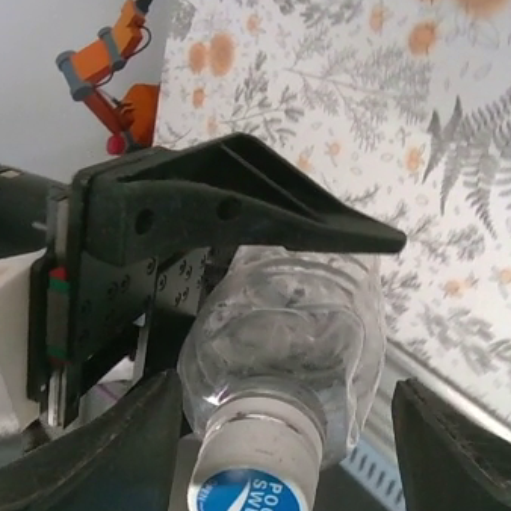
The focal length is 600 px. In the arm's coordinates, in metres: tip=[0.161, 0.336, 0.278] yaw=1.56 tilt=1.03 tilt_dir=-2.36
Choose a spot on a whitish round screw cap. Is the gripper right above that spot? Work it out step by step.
Whitish round screw cap: at (248, 496)
Where the gripper would land: (286, 387)
Error right in the image ≈ 0.010 m (measured parallel to the ground, though from here the point appears left of the landing spot)
Error up in the image ≈ -0.019 m
Image right, in the arm's axes = (cos(yaw), sin(yaw)) = (cos(1.56), sin(1.56)) = (0.011, 1.000)
Image up, in the arm's axes = (-sin(yaw), cos(yaw)) = (-1.000, 0.011)
Move = error right · image right + error up · image up = 0.010 · (0.011, 1.000) + (-0.019) · (-1.000, 0.011) = (0.019, 0.010) m
New position = tip + move = (0.161, 0.336) + (0.019, 0.010) = (0.180, 0.346) m
Length of the move = √(0.019² + 0.010²) = 0.021 m
Lined up (within 0.02 m)? 0.021 ≥ 0.02, so no
